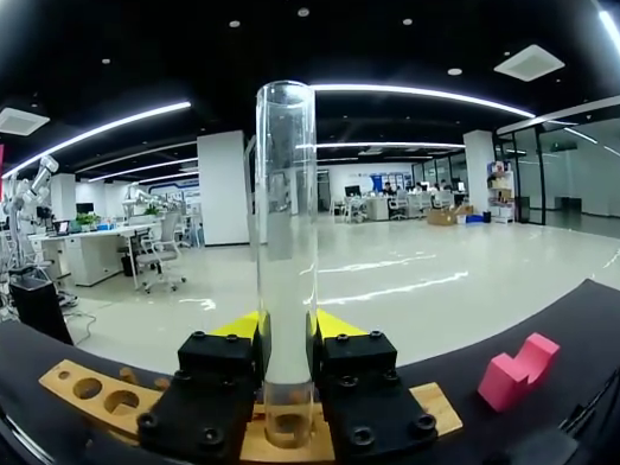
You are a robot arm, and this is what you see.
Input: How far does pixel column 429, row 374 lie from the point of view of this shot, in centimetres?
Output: 20.4 cm
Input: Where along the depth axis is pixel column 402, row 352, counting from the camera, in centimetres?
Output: 139.4 cm
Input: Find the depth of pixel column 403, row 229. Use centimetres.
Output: 507.6 cm
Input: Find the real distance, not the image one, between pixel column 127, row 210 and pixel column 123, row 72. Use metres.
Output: 2.577 m
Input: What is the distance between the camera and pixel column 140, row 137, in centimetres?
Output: 406.9 cm
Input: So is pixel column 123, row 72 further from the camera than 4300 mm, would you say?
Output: no
